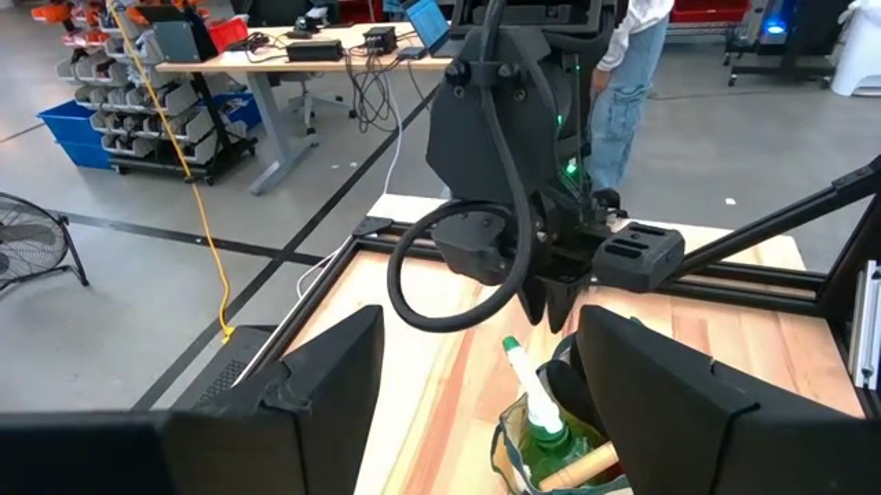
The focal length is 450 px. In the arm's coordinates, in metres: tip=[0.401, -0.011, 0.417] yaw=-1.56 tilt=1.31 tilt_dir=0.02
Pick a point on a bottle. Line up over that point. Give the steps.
Bottle: pixel (552, 446)
Spot straight below the gripper: below the image
Gap right in the image ~ 0.067 m
Gap up in the image ~ 0.141 m
Image right, in the arm's axes = (cos(yaw), sin(yaw)) = (cos(-1.56), sin(-1.56)) = (0.011, -1.000)
Image up, in the arm's axes = (-sin(yaw), cos(yaw)) = (1.000, 0.011)
Move = gap right * image right + gap up * image up = 0.067 * (0.011, -1.000) + 0.141 * (1.000, 0.011) = (0.142, -0.065) m
Goal = tip + move = (0.401, -0.011) + (0.142, -0.065) = (0.543, -0.076) m
Length of the move = sqrt(0.142**2 + (-0.065)**2) = 0.156 m
Lined up already (within 0.02 m)? 0.156 >= 0.02, so no
